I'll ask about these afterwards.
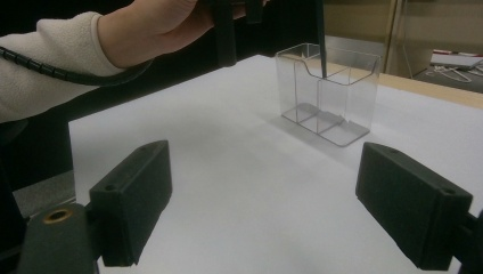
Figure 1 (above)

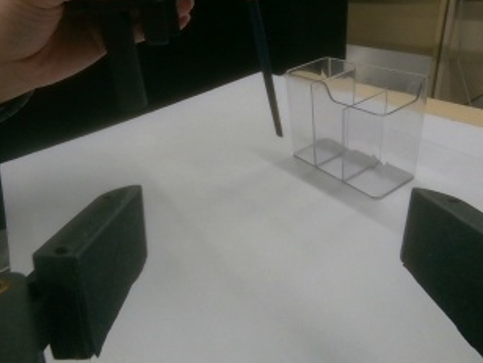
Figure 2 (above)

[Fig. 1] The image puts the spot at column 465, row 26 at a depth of 47.8 in.
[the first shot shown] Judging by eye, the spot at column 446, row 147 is 11.2 in from the camera.
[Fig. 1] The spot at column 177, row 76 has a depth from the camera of 43.9 in.
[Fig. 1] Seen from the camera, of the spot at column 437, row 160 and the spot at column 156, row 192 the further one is the spot at column 437, row 160.
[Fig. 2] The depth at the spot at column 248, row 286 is 10.1 in.
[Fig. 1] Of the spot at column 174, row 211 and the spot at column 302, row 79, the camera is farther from the spot at column 302, row 79.
